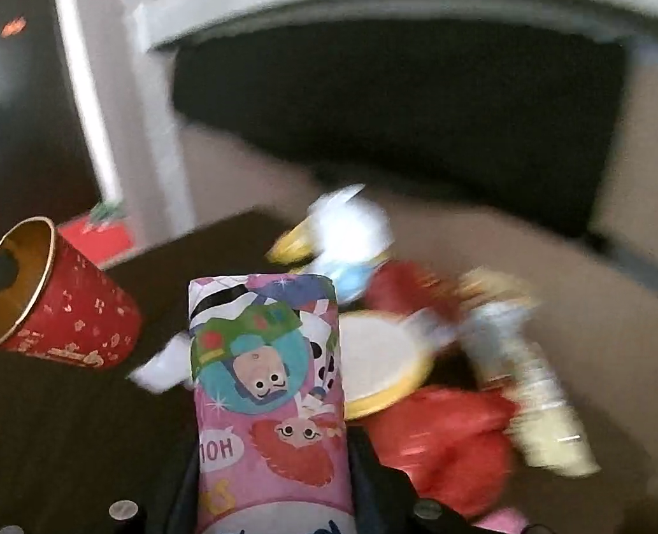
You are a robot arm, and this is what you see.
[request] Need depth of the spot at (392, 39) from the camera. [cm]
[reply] Looks like 29 cm.
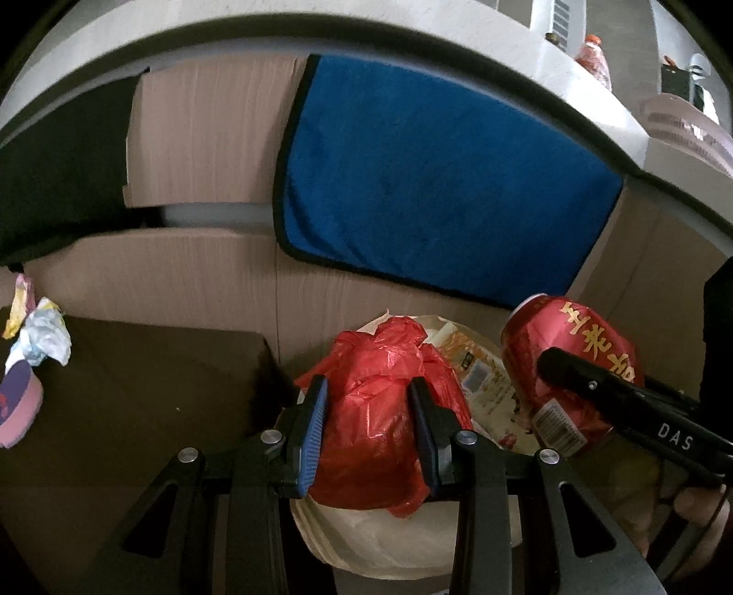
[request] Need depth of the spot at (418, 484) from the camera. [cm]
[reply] Looks like 9 cm.
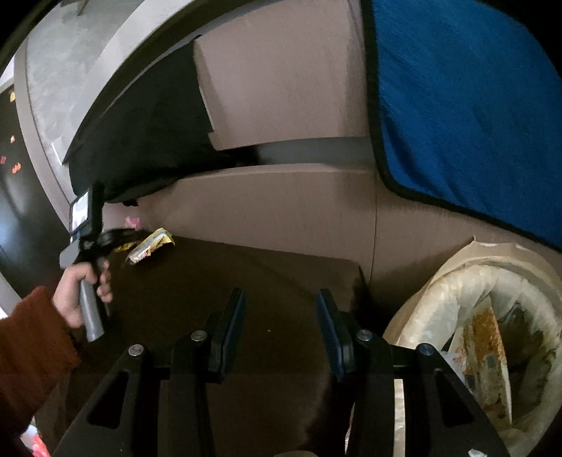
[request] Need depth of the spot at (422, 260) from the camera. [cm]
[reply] Looks like 20 cm.
